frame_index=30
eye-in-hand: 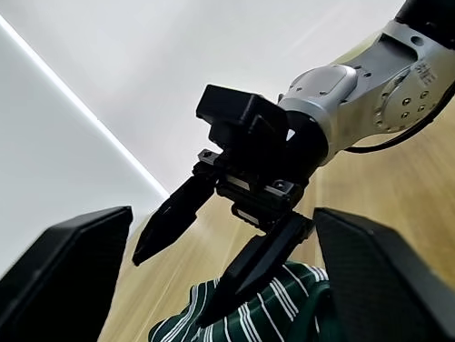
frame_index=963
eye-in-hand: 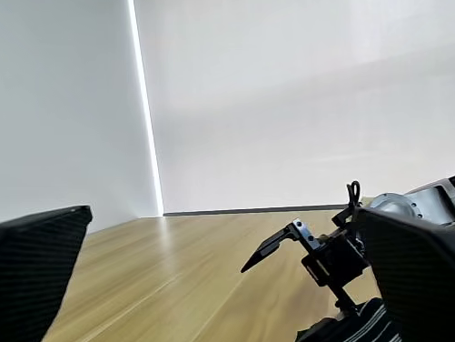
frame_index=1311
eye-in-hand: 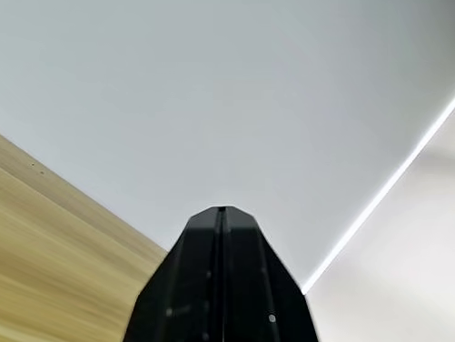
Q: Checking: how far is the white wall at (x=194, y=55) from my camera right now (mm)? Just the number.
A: 608
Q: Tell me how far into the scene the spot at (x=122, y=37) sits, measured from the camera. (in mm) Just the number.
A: 526
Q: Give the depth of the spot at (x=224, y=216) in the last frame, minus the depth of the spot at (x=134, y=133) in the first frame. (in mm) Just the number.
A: -826
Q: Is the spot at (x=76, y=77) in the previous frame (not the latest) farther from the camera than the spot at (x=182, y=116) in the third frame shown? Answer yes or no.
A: yes
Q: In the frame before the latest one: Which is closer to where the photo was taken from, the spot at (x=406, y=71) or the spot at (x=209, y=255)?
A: spot at (x=209, y=255)
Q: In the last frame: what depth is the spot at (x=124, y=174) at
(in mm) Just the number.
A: 623
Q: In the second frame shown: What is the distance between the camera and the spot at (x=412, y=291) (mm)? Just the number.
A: 63
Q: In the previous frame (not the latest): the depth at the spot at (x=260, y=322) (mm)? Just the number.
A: 319
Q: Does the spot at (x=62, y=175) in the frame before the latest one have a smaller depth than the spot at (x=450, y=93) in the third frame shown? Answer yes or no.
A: yes
